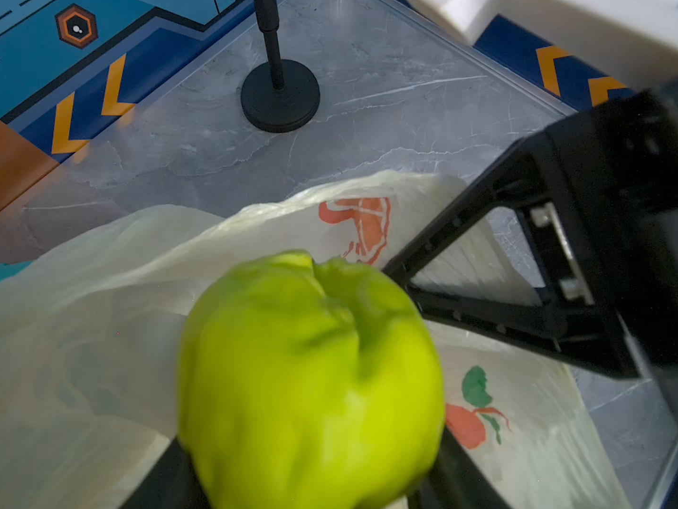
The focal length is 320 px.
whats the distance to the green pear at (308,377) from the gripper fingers About 4 cm
